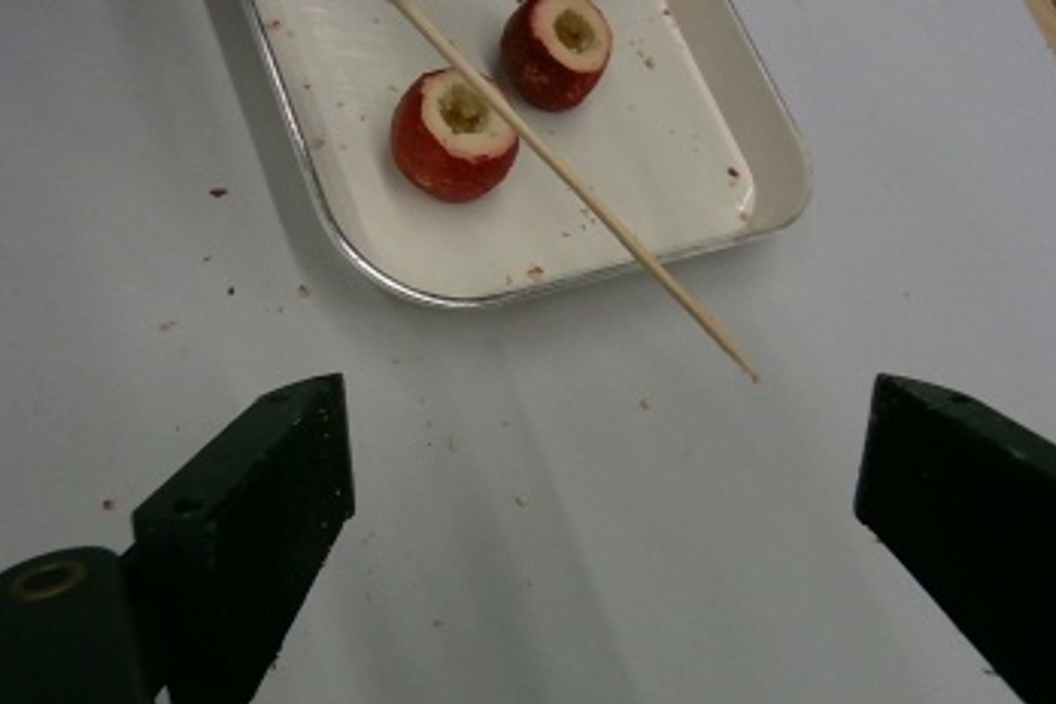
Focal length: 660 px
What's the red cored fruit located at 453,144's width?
2.8 centimetres.
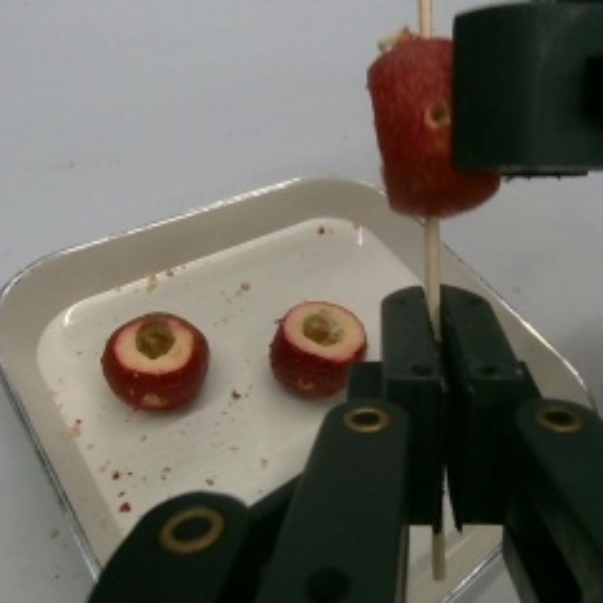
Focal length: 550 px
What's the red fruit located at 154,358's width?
2.8 centimetres.
